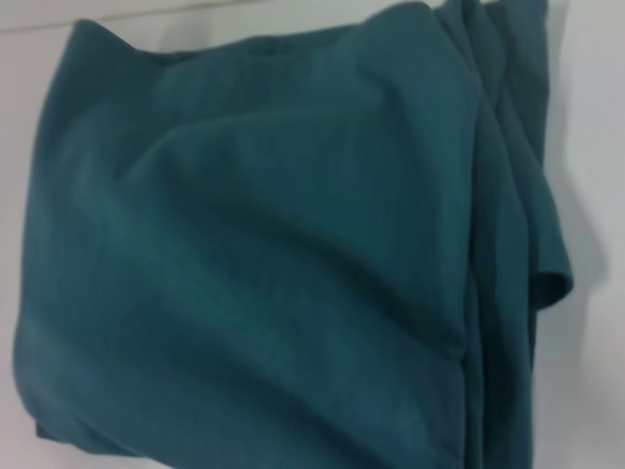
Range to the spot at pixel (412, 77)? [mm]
270

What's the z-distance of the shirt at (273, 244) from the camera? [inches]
10.0

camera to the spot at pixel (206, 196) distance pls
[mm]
262

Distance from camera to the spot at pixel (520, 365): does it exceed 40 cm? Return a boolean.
false

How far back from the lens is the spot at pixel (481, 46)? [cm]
28.4

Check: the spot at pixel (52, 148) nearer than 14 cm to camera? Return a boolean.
false

